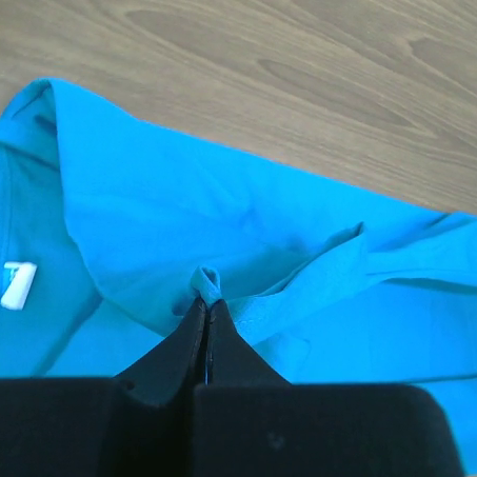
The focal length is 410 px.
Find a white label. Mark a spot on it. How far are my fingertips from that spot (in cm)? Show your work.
Where the fingertips would meet: pixel (209, 309), depth: about 14.9 cm
White label: pixel (16, 285), depth: about 22.7 cm
Ahead = object depth - fingertip depth = 22.7 - 14.9 = 7.8 cm
Right of the fingertips: about -11.1 cm
Down from the fingertips: about -0.3 cm
Total distance = sqrt(ahead^2 + right^2 + down^2) = sqrt(7.8^2 + (-11.1)^2 + (-0.3)^2) = 13.6 cm
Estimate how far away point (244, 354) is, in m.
0.095
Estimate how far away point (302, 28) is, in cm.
31.2
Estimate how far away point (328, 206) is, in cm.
31.9
